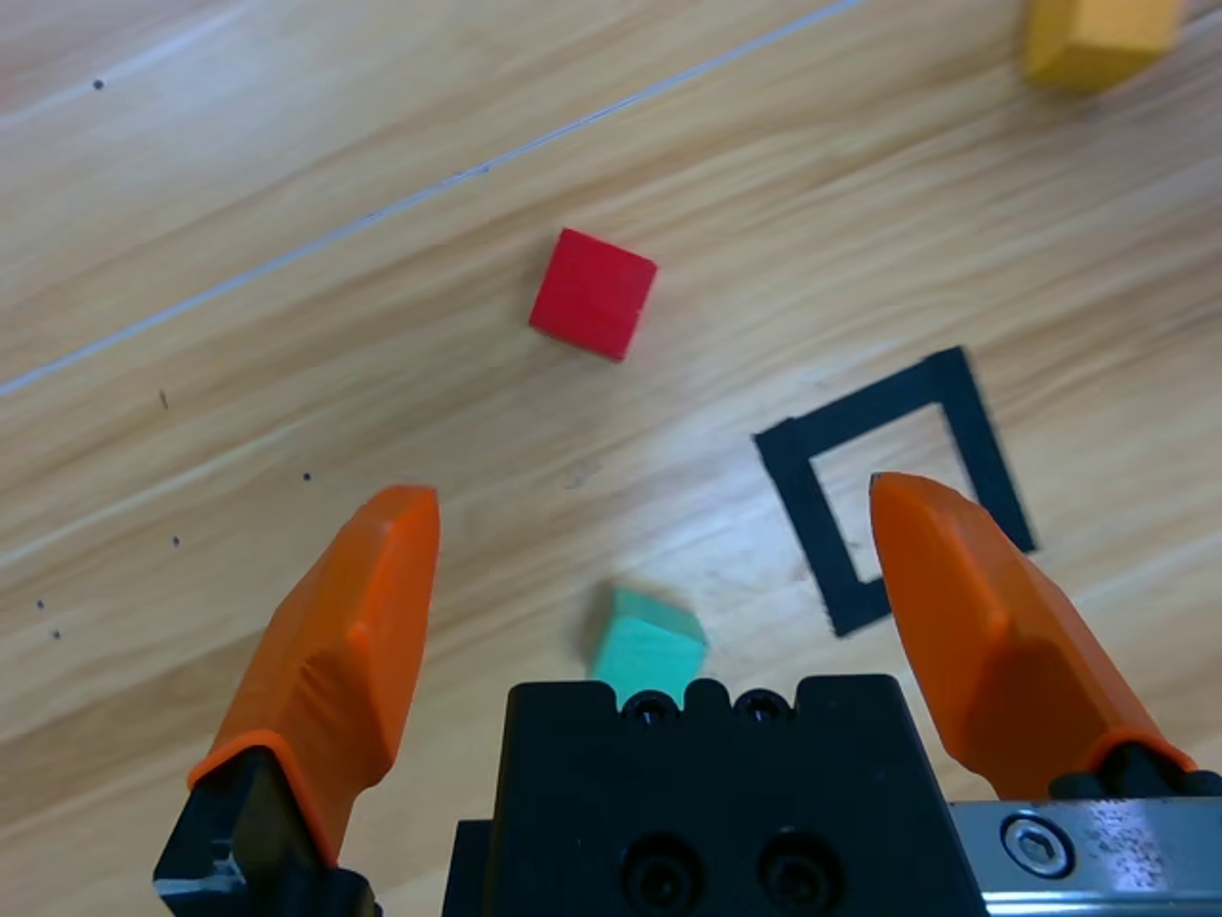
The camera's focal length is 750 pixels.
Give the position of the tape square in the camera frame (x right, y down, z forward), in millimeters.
(117, -26, 335)
